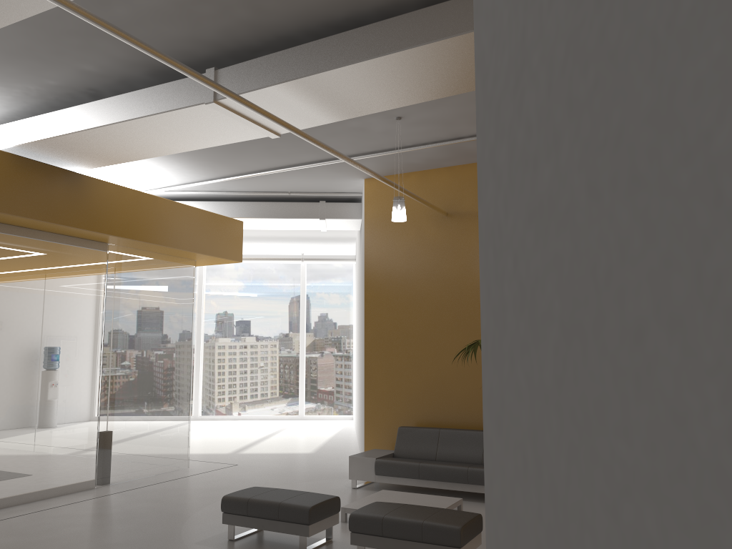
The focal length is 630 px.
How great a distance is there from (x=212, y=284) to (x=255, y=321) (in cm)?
158

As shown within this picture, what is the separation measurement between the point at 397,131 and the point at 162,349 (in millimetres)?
4841

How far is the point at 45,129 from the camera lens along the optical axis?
6.81 metres

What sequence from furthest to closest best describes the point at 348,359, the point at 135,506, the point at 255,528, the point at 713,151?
1. the point at 348,359
2. the point at 135,506
3. the point at 255,528
4. the point at 713,151

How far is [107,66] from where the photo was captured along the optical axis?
6.12 meters

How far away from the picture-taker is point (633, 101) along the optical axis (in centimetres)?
78

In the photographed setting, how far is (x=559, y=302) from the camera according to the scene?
1.05m

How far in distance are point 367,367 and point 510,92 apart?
8420mm

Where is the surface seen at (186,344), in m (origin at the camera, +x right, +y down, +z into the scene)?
(-2.84, 1.11, 10.01)

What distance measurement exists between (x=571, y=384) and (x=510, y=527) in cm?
50

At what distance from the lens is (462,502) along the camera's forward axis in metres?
7.08

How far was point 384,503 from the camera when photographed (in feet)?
18.7

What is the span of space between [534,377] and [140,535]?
19.9 feet

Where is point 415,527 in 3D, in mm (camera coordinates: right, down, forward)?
(399, 2033, 5086)

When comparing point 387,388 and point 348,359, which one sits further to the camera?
point 348,359

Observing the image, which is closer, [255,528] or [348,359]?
[255,528]

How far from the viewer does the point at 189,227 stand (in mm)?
9535

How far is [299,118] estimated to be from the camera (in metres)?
6.15

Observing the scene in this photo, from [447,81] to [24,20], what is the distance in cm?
357

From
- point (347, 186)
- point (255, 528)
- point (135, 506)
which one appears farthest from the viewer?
point (347, 186)

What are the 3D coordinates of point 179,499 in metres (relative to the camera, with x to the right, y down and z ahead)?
(-2.27, 2.74, 7.74)

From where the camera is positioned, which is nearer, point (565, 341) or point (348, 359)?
point (565, 341)

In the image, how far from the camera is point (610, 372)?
849 mm
